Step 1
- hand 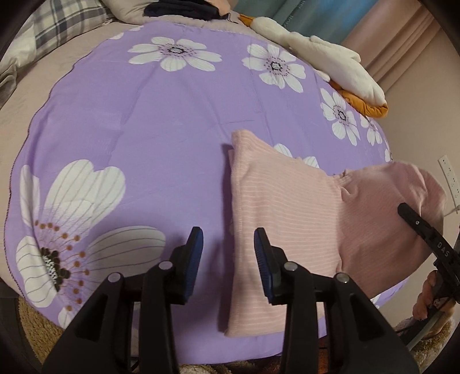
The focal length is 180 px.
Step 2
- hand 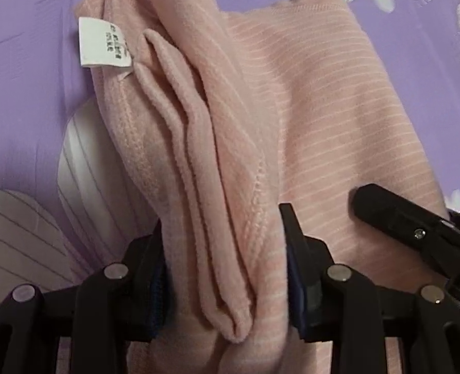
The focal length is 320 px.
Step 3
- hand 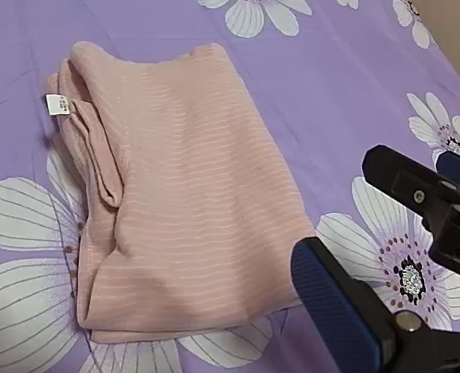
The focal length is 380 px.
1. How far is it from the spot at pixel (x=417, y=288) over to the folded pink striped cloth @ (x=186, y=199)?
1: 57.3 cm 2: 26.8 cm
2
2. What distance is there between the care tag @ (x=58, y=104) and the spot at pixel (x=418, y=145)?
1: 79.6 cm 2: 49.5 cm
2
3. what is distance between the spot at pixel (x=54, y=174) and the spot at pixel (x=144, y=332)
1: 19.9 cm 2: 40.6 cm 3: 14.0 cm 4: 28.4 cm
3
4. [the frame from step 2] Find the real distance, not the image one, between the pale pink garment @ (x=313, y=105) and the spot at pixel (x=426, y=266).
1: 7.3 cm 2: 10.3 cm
2
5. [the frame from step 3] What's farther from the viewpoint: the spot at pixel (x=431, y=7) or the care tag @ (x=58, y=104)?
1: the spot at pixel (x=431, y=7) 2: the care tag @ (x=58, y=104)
1
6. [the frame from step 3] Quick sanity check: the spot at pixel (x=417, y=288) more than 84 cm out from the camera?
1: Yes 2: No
2
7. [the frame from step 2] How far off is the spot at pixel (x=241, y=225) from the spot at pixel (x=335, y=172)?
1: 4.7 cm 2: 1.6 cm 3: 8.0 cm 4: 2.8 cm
3
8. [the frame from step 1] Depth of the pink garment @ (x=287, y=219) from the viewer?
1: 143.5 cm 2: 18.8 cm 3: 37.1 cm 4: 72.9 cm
2
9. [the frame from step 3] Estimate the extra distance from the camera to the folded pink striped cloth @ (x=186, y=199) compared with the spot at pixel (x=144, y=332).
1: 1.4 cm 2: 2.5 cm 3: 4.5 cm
3
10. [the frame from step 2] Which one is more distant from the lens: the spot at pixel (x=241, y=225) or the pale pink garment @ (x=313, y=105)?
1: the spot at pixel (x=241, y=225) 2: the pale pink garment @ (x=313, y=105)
2
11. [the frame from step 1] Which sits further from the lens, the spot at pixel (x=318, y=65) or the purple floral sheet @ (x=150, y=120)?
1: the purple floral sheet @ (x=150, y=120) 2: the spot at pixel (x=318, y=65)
2
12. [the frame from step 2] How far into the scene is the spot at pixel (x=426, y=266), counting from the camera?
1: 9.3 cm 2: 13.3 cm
2
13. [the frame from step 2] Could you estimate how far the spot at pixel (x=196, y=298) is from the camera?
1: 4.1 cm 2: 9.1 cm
2
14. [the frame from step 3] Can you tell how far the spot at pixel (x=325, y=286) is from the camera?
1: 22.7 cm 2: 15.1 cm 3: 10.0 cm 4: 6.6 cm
3
